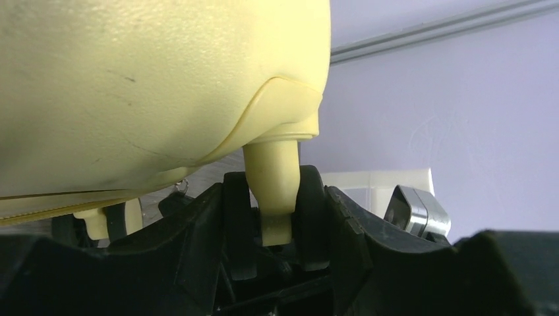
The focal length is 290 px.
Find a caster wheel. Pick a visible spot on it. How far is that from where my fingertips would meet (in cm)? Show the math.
Where the fingertips would meet: pixel (274, 194), depth: about 14.9 cm
Caster wheel: pixel (308, 210), depth: about 12.1 cm
Ahead = object depth - fingertip depth = 12.1 - 14.9 = -2.8 cm
Right of the fingertips: about 1.5 cm
Down from the fingertips: about 0.4 cm
Straight-line distance = sqrt(ahead^2 + right^2 + down^2) = sqrt((-2.8)^2 + 1.5^2 + 0.4^2) = 3.2 cm
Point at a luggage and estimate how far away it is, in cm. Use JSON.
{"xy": [132, 86], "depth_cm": 6.7}
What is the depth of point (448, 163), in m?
0.530
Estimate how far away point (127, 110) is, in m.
0.071
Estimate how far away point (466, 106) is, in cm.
53.8
